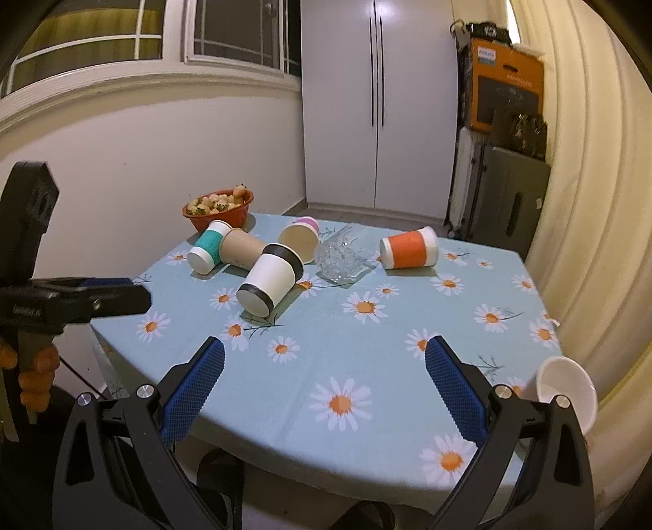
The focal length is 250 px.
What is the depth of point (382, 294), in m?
0.38
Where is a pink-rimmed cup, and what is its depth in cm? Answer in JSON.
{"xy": [300, 239], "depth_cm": 43.6}
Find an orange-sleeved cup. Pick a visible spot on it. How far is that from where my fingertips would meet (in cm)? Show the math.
Where the fingertips would meet: at (325, 340), depth: about 12.9 cm
Orange-sleeved cup: at (410, 248), depth: about 39.8 cm
Ahead = object depth - fingertip depth = 39.8 - 12.9 = 26.9 cm
Right of the fingertips: about 14.4 cm
Down from the fingertips: about -7.5 cm
Total distance = sqrt(ahead^2 + right^2 + down^2) = sqrt(26.9^2 + 14.4^2 + (-7.5)^2) = 31.4 cm
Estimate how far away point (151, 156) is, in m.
0.62
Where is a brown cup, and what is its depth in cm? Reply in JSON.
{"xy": [241, 249], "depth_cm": 41.3}
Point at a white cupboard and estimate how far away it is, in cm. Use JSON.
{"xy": [377, 106], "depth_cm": 129.1}
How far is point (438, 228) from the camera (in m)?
1.55
